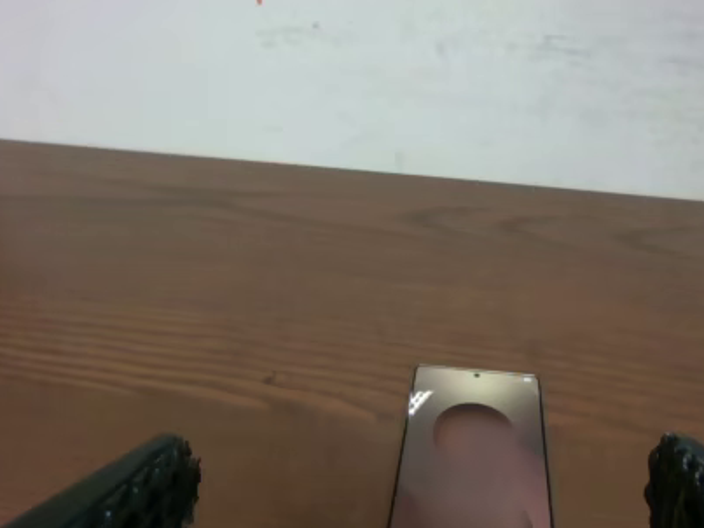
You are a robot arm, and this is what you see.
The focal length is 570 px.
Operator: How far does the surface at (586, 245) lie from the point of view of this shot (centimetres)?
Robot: Estimated at 48.6 centimetres.
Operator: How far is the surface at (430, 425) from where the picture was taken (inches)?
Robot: Depth: 12.0 inches.
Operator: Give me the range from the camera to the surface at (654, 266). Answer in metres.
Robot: I'd say 0.454 metres.
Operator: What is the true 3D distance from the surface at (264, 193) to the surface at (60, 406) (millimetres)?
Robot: 292 millimetres or so.
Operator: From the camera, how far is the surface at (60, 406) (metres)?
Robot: The depth is 0.335 metres.
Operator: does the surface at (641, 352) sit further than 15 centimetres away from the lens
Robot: Yep
